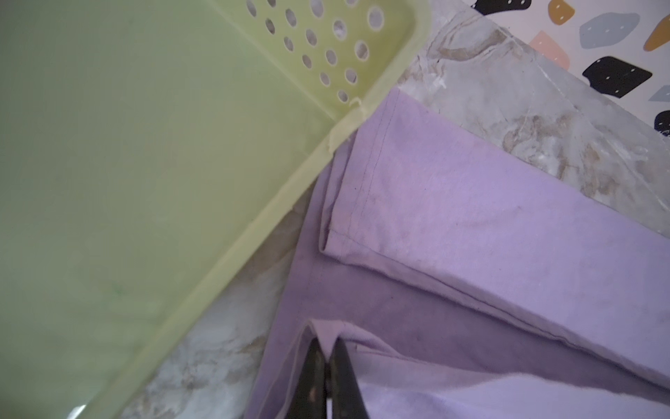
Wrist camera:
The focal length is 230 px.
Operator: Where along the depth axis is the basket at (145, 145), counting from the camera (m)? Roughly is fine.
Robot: 0.14m
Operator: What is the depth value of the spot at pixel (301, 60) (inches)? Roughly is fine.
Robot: 6in
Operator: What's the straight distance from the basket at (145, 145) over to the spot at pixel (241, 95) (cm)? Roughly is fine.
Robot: 6cm
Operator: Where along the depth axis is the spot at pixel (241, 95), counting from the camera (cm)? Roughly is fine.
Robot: 16cm
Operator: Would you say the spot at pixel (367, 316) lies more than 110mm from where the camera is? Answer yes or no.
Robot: yes
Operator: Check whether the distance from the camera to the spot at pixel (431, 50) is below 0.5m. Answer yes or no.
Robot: yes
